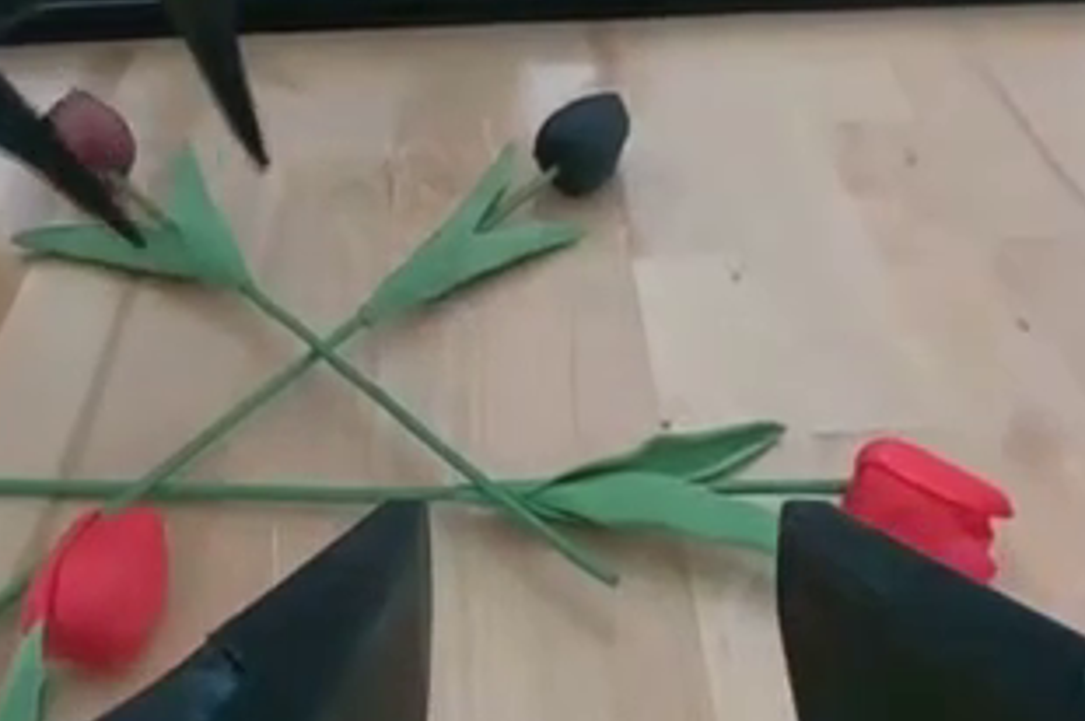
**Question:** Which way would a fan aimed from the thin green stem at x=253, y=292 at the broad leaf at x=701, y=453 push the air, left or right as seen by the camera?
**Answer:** Right.

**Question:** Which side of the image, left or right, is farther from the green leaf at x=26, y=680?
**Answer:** Right.

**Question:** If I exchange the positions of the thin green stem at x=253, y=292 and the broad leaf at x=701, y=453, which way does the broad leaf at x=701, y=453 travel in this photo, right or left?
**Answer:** Left.

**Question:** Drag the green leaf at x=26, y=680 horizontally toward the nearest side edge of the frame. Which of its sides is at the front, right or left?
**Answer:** Left.

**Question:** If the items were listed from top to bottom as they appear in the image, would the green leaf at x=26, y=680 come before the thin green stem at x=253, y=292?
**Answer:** No.

